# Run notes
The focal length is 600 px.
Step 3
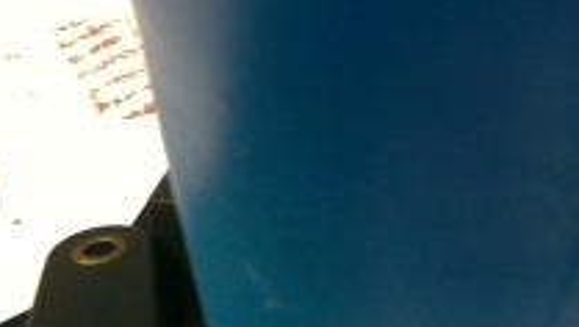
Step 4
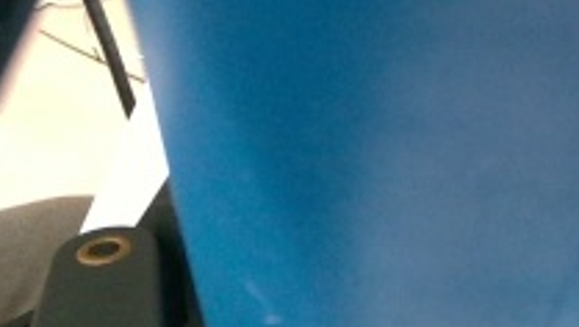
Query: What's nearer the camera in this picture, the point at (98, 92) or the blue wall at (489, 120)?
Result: blue wall at (489, 120)
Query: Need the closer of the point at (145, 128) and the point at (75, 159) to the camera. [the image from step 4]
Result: point at (145, 128)
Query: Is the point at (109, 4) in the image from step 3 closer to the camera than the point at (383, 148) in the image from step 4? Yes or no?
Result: No
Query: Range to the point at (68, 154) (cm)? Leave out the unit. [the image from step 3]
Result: 21.3
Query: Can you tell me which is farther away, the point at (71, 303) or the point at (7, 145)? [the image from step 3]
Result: point at (7, 145)
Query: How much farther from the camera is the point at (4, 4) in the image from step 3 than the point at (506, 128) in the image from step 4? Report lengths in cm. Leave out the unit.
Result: 22.7
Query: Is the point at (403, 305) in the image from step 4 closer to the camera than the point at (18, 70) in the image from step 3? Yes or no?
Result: Yes
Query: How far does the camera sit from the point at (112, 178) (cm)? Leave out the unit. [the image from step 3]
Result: 20.5
